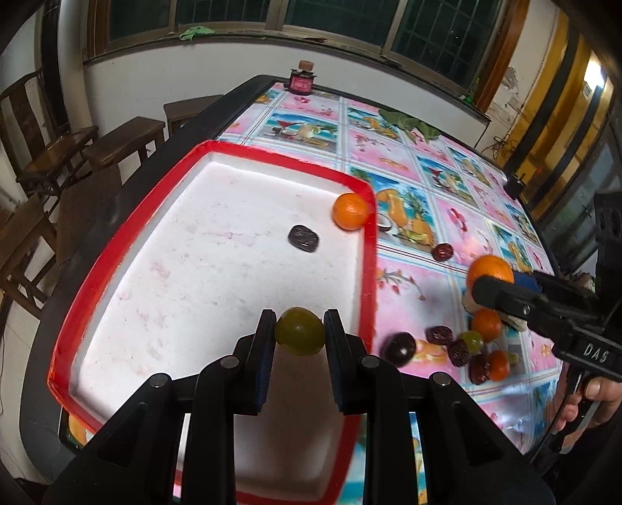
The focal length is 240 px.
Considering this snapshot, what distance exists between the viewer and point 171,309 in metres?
0.158

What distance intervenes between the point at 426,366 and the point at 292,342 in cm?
14.0

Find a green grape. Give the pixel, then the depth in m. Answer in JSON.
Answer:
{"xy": [300, 332], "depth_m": 0.109}

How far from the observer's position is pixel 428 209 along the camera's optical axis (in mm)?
303

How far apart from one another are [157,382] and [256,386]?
36 mm

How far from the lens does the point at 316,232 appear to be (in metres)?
0.228

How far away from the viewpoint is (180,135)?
297mm

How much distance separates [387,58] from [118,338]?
58.89 inches

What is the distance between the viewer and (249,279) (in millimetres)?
186

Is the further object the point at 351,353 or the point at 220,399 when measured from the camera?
the point at 351,353

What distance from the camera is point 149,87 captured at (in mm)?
997

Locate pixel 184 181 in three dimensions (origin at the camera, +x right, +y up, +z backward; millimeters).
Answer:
(-123, 78, -228)

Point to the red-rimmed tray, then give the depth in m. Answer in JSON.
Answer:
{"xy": [368, 271], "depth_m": 0.193}

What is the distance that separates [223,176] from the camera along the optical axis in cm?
25.2

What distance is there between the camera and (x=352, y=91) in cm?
105.8

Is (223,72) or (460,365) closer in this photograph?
(460,365)

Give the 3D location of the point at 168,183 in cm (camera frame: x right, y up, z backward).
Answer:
(-13.0, 7.1, -20.4)

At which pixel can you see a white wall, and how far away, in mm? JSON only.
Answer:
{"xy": [194, 73], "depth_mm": 977}

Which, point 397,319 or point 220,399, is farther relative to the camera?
point 397,319

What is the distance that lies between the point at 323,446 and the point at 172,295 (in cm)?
15.5
